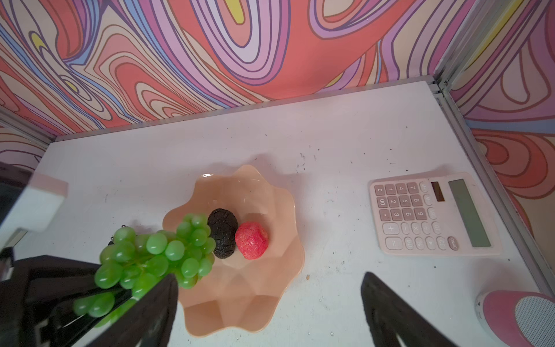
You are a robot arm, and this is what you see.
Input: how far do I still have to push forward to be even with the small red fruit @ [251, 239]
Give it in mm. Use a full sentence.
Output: The along-axis distance from the fingertips to the small red fruit @ [251, 239] works out to 181 millimeters.
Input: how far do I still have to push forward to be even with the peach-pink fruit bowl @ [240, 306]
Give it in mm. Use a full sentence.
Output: The along-axis distance from the fingertips to the peach-pink fruit bowl @ [240, 306] works out to 127 millimeters.
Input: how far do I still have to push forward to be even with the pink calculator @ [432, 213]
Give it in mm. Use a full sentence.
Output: The along-axis distance from the fingertips to the pink calculator @ [432, 213] works out to 208 millimeters.
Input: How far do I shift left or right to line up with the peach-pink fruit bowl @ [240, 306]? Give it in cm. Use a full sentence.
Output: The side-to-side move that centers the gripper on the peach-pink fruit bowl @ [240, 306] is 4.9 centimeters left.
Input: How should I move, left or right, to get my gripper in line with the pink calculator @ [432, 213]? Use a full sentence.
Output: To line up with the pink calculator @ [432, 213], the gripper must shift right.
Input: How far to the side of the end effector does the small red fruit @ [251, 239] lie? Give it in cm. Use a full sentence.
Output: The side-to-side move that centers the gripper on the small red fruit @ [251, 239] is 3.2 centimeters left.
